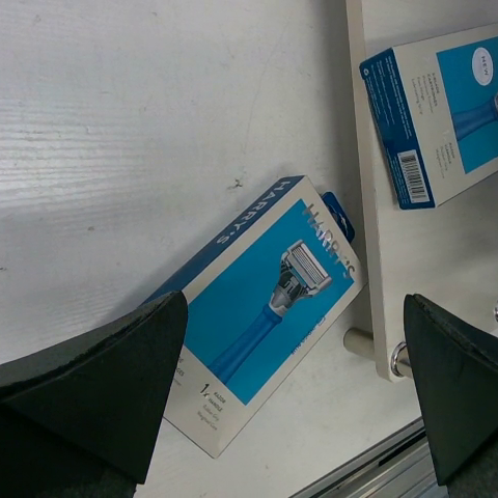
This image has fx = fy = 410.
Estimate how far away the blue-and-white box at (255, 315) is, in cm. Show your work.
Real span ≈ 11.4 cm
Edge pixels: (191, 259), (303, 356)
Apparent span = √((303 − 191)² + (356 − 259)²) = 148 px
Depth = focal length × real span ÷ apparent span = 410 × 11.4 ÷ 148 = 31.6 cm
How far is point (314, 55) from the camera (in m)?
0.34
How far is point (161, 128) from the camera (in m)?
0.28
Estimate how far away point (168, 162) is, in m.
0.28
